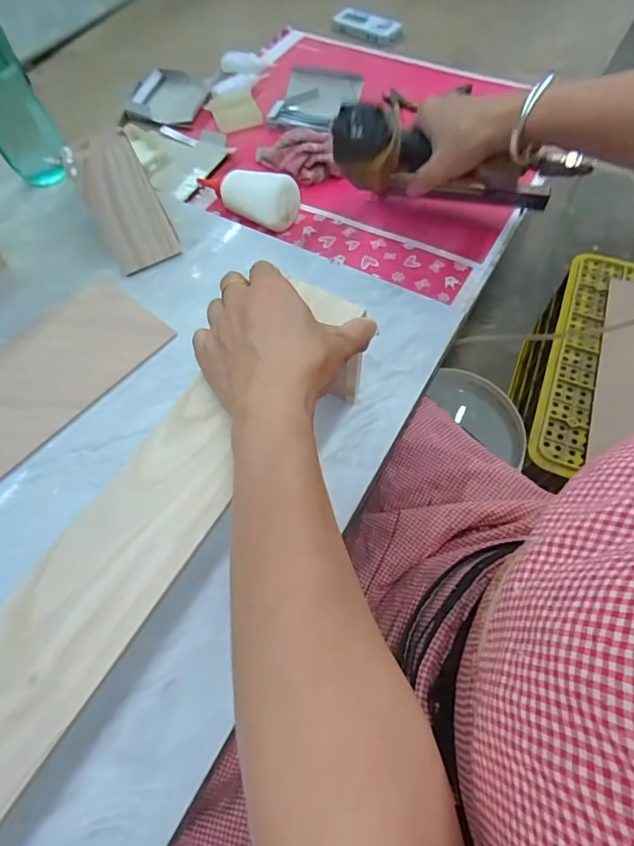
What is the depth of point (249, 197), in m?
0.573
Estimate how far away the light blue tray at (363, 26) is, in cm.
83.7
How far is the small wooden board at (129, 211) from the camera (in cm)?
52.7
